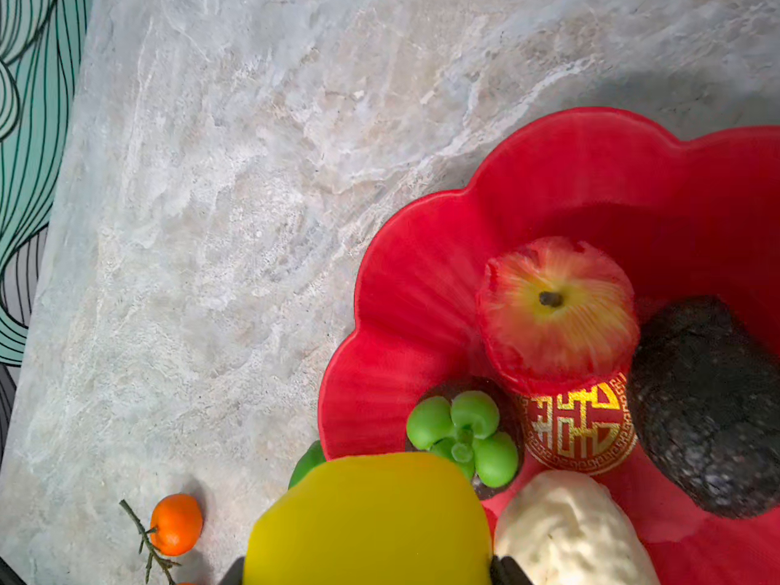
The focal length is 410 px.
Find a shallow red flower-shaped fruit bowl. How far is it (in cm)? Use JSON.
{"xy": [768, 217], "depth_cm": 16.2}
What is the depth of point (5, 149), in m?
0.475
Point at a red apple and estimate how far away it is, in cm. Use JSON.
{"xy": [559, 324], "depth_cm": 16.3}
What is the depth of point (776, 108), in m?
0.191
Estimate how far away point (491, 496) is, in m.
0.197
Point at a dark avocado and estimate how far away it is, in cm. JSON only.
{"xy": [722, 416], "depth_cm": 14.9}
